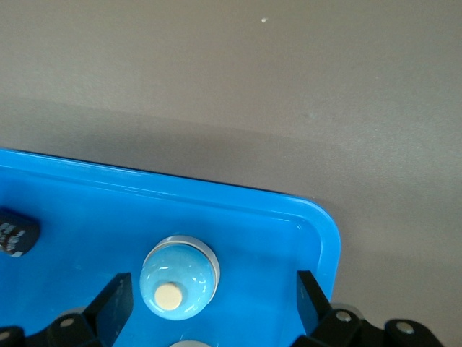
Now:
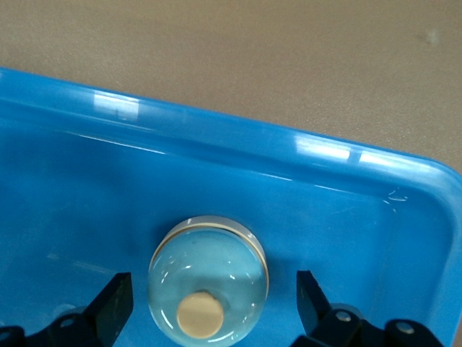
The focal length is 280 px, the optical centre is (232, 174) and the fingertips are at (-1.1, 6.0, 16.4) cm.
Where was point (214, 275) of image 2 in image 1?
[177, 273]
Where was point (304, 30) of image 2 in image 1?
[236, 115]
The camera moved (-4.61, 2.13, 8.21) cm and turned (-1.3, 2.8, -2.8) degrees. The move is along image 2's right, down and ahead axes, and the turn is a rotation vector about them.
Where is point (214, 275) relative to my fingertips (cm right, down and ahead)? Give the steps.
In image 1: (177, 273)
Lens distortion: small
Corrected for the turn = (177, 273) rotated by (1.3, -2.8, 2.8) degrees = (158, 264)
Parallax in x = 158 - 214 = -56 px
Pixels from centre = 158 - 232 = -74 px
Depth = (focal length * move right - pixels from centre * move ahead) / parallax = (280 * (-4.61) - (-74) * 8.21) / (-56) = (-1290.8 - (-607.54)) / (-56) = -683.26 / (-56) = 12.2 cm
Right of the camera = (x - centre x) * depth / focal length = (214 - 232) * 12.2 / 280 = -0.8 cm
Down from the camera = (y - centre y) * depth / focal length = (275 - 174) * 12.2 / 280 = 4.4 cm
From the fingertips = (right, down, depth) - fingertips = (-0.8, 4.4, 12.2) - (-1.1, 6.0, 16.4) = (0.3, -1.6, -4.2) cm
Between the fingers? no
